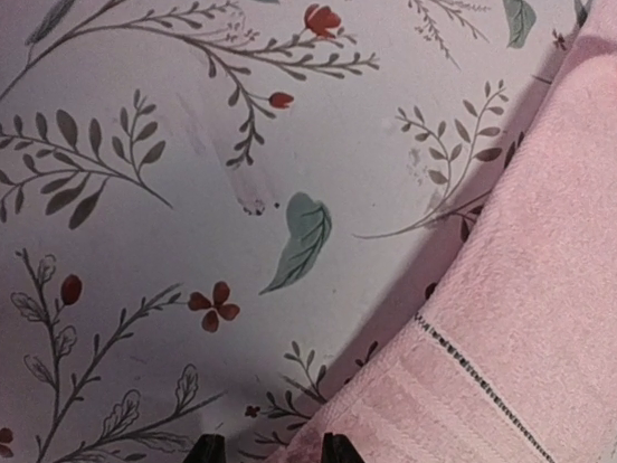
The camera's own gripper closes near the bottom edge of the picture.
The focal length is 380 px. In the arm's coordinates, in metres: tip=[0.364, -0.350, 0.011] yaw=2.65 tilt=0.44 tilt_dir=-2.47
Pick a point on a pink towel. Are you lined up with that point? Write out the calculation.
Pink towel: at (489, 408)
Where the gripper would land: (268, 436)
Gap right in the image ≈ 0.073 m
Gap up in the image ≈ 0.001 m
Image right, in the arm's axes = (cos(yaw), sin(yaw)) = (cos(2.65), sin(2.65)) = (-0.882, 0.472)
Image up, in the arm's axes = (-sin(yaw), cos(yaw)) = (-0.472, -0.882)
Move = gap right * image right + gap up * image up = 0.073 * (-0.882, 0.472) + 0.001 * (-0.472, -0.882) = (-0.065, 0.034) m
Goal = tip + move = (0.364, -0.350) + (-0.065, 0.034) = (0.299, -0.316) m
Distance to move = sqrt((-0.065)^2 + 0.034^2) = 0.073 m
Lined up (within 0.02 m)? 0.073 >= 0.02, so no
